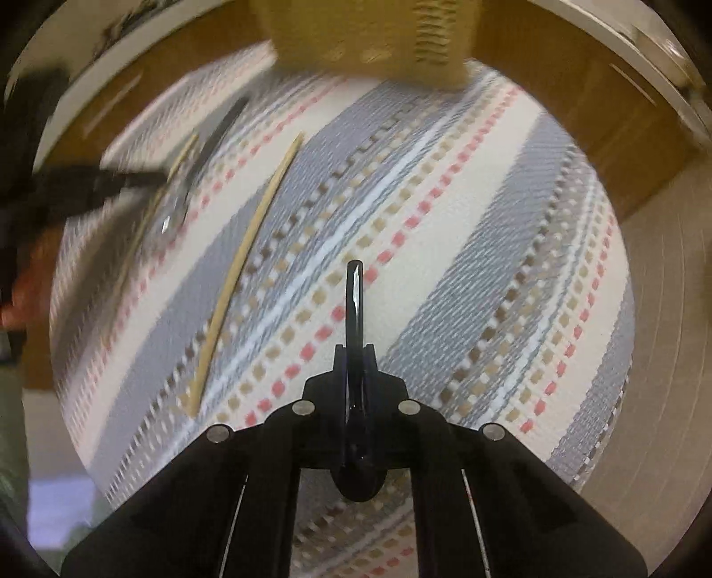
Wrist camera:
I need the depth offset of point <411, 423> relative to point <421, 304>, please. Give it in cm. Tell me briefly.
About -7.5 cm.
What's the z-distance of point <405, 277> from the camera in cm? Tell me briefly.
Looks like 14.5 cm.
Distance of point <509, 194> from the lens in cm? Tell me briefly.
15.2 cm from the camera.
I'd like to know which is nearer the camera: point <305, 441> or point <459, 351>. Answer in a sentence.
Point <305, 441> is nearer.
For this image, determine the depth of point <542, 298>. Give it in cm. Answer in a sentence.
Its depth is about 13.5 cm.
